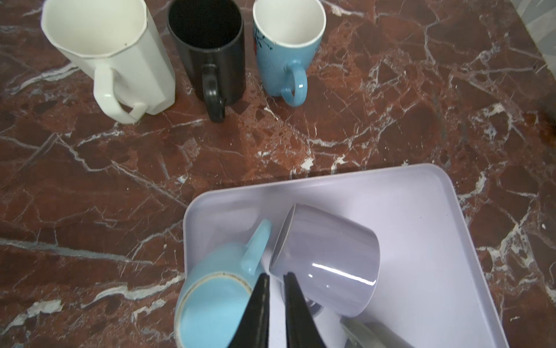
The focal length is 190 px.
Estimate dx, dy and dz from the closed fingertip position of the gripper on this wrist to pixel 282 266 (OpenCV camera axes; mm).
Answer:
(6, 28, 84)

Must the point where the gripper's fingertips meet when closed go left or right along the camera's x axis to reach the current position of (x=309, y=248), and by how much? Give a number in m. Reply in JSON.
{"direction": "right", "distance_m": 0.030}

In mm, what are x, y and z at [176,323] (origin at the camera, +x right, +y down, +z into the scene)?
(-68, 95, 133)

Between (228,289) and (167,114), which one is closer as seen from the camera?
(228,289)

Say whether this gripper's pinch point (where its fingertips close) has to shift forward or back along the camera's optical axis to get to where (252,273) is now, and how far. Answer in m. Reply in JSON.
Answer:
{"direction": "forward", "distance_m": 0.059}

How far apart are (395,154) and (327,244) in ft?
0.701

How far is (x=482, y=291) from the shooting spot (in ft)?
0.863

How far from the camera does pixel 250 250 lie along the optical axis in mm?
166

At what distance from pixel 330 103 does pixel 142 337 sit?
1.227 feet

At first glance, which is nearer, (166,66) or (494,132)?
(166,66)

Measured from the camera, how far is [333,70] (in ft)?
1.090

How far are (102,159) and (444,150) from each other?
509mm

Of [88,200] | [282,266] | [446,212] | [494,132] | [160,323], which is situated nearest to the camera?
[282,266]

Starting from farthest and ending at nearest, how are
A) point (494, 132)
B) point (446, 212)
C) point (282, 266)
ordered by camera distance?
point (494, 132), point (446, 212), point (282, 266)

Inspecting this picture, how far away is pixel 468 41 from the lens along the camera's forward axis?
0.393m

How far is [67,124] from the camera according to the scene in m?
0.257

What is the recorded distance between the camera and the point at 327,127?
305 millimetres

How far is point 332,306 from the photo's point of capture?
0.586ft

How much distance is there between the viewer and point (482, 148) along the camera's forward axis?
0.333 m

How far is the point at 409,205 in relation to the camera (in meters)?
0.287

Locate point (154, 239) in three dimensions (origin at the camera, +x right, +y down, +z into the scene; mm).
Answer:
(-149, 76, 237)

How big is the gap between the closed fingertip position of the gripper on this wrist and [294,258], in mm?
85

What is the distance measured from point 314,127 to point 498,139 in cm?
33.3

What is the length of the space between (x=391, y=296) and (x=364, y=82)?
30.7 cm

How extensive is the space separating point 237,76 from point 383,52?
11.19 inches

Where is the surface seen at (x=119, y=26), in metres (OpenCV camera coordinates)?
(-0.177, -0.155, 0.219)

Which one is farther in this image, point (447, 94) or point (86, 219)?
point (447, 94)
